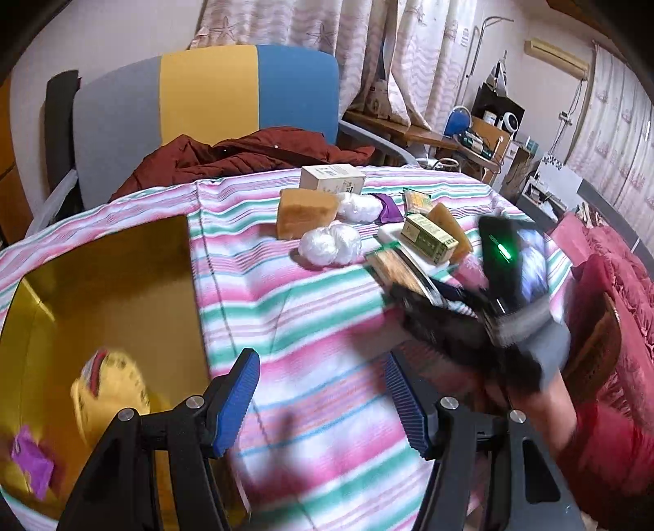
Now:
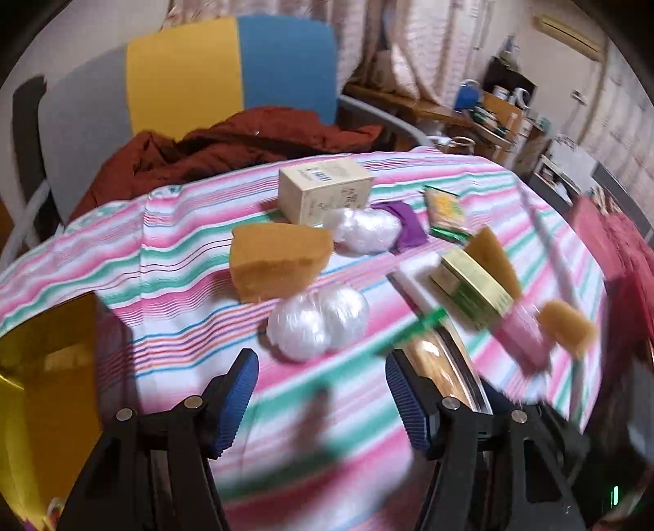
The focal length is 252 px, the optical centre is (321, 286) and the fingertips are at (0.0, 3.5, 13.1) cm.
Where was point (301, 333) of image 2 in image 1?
[320, 246]
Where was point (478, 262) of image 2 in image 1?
[433, 222]
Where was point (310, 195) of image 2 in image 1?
[323, 183]
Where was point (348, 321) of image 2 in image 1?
[349, 243]
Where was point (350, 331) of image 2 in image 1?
[350, 250]
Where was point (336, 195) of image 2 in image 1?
[339, 185]
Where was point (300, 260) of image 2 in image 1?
[320, 209]
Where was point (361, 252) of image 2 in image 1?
[355, 221]
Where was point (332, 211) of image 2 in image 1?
[337, 194]
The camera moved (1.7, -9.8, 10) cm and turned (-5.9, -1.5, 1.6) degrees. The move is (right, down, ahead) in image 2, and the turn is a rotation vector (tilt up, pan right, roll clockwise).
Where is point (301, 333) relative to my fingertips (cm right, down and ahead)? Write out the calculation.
Match in image 1: (320, 246)
Lens distortion: small
Corrected for the turn = (320, 246) rotated by (5.9, 1.5, -1.6) degrees = (325, 219)
Parallax in y = 219 - 333 = -114 px
Pixels from centre = 219 - 286 = -67 px
Depth = (focal length * move down - pixels from centre * move ahead) / parallax = (252 * (-9.8) - (-67) * 10) / (-114) = (-2469.6 - (-670)) / (-114) = -1799.6 / (-114) = 15.8 cm
Right of the camera = (x - centre x) * depth / focal length = (301 - 321) * 15.8 / 252 = -1.3 cm
Down from the camera = (y - centre y) * depth / focal length = (333 - 286) * 15.8 / 252 = 2.9 cm
From the fingertips = (right, down, depth) - fingertips = (-1.3, 2.9, 15.8) - (0.0, 3.5, 13.1) = (-1.3, -0.6, 2.7) cm
Between the fingers? no
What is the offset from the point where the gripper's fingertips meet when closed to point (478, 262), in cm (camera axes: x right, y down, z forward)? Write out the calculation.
Match in image 1: (433, 222)
Lens distortion: too large to triangulate
Depth ~ 20.2 cm
Right of the camera ~ 14.7 cm
Down from the camera ~ -2.2 cm
From the fingertips = (right, down, depth) - fingertips = (14.7, -2.2, 20.2) - (0.0, 3.5, 13.1) = (14.7, -5.7, 7.1) cm
Between the fingers? no
